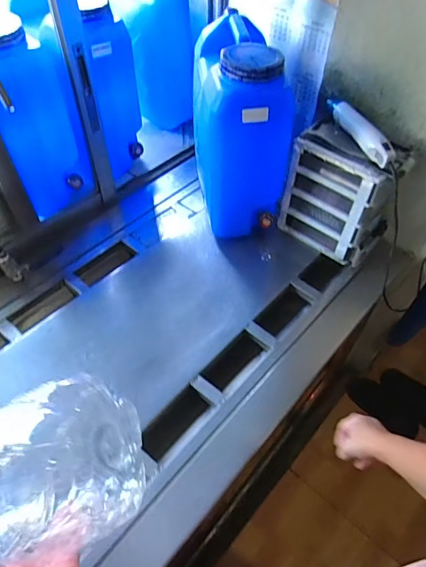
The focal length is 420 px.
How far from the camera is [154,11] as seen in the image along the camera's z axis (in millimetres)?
1214

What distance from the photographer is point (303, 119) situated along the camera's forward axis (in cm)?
112.5

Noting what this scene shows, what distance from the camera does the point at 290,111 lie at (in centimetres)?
87.0

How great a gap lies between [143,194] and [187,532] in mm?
912

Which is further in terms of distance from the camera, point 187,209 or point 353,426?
point 187,209

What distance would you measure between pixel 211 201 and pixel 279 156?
19.9 cm

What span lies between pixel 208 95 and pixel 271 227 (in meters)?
0.40

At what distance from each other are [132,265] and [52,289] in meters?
0.19

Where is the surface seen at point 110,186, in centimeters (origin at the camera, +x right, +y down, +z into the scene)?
(-27.1, -25.8, 115.4)

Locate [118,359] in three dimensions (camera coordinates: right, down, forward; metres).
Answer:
(-0.194, 0.160, 0.873)

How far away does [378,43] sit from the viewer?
0.85 metres

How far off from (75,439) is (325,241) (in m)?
0.84

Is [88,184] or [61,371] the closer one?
[61,371]

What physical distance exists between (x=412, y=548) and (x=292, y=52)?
4.677ft

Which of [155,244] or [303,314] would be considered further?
[155,244]

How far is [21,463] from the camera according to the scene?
376 millimetres

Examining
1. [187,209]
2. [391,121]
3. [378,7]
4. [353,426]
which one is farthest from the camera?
[187,209]

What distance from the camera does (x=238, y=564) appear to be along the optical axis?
122.1 cm

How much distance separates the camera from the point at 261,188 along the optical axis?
1009 mm

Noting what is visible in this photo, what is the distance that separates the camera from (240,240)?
1.12m

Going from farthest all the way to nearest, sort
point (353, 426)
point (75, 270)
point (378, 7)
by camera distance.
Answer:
1. point (75, 270)
2. point (378, 7)
3. point (353, 426)

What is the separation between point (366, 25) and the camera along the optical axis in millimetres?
851

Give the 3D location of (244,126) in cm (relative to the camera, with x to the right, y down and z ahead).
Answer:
(6.7, -32.1, 86.7)
